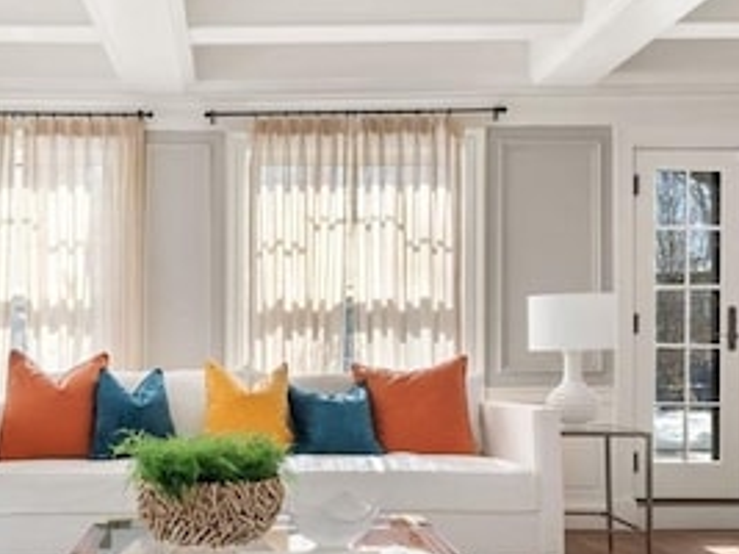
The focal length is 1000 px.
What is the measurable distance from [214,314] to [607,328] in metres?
1.96

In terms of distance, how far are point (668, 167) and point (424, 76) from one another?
1375 mm

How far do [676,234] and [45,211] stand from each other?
331 cm

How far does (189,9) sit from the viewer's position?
14.5ft

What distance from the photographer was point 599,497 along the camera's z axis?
17.4ft

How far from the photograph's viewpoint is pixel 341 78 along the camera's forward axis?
17.5ft

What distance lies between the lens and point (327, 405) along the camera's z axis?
4289 mm

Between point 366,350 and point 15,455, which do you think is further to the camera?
point 366,350

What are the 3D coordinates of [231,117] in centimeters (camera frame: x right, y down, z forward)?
(-74, -84, 533)

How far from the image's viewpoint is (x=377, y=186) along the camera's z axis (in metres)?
5.32

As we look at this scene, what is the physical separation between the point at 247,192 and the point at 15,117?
4.19 ft

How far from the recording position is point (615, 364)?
17.9ft

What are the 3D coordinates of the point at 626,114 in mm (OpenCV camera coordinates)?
(1320, -832, 5578)

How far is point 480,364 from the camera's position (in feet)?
17.6

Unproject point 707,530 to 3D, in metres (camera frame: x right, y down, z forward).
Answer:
(1.71, 1.31, 5.33)

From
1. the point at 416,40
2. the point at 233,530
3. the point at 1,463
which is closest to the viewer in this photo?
the point at 233,530

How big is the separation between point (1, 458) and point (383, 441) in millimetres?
1629

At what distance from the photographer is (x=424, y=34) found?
468 cm

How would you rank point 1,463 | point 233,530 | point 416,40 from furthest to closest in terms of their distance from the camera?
point 416,40 > point 1,463 > point 233,530

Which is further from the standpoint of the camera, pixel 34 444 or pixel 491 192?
pixel 491 192

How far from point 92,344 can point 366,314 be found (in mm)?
1434

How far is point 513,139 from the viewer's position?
5.49 meters
